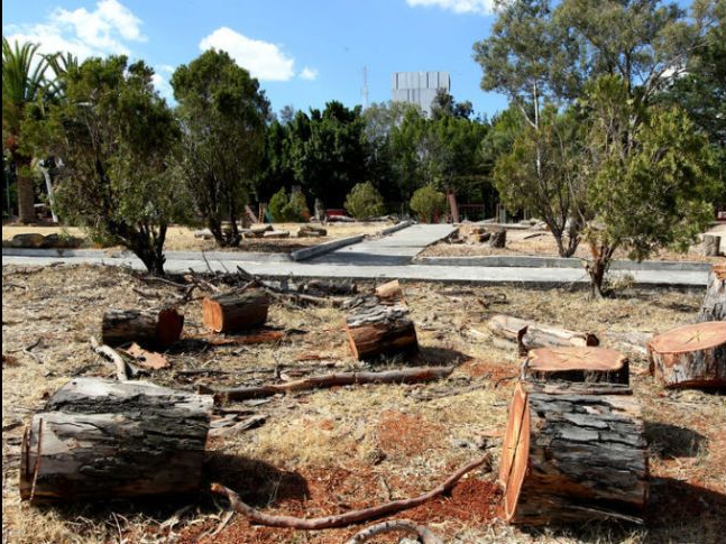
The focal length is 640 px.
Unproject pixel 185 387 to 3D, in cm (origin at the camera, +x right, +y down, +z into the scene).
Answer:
(-150, 97, 540)

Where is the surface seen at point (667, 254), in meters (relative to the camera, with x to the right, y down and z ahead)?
(6.93, -0.41, 14.57)

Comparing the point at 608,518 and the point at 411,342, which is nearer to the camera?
the point at 608,518

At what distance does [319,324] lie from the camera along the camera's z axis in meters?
7.94

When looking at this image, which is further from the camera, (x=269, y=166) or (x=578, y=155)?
(x=269, y=166)

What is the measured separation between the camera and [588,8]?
31253 mm

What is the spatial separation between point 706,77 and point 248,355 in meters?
32.7

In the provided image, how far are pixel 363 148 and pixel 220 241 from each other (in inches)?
1002

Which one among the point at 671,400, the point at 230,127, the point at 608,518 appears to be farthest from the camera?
the point at 230,127

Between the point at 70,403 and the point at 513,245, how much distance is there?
16.2 metres

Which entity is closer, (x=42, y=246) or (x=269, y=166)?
(x=42, y=246)

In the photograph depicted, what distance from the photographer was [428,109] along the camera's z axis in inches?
3090

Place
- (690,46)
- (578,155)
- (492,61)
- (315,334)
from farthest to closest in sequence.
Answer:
1. (492,61)
2. (690,46)
3. (578,155)
4. (315,334)

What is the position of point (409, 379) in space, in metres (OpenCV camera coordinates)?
(0.40, 0.94, 5.59)

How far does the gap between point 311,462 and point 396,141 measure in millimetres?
43800

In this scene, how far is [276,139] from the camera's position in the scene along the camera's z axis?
139 feet

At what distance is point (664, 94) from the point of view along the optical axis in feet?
109

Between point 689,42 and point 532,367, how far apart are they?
1204 inches

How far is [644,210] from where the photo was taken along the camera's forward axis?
27.0ft

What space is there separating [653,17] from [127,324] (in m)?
31.5

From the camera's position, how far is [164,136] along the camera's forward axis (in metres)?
11.4

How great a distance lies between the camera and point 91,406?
343cm

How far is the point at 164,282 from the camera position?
10.7 meters
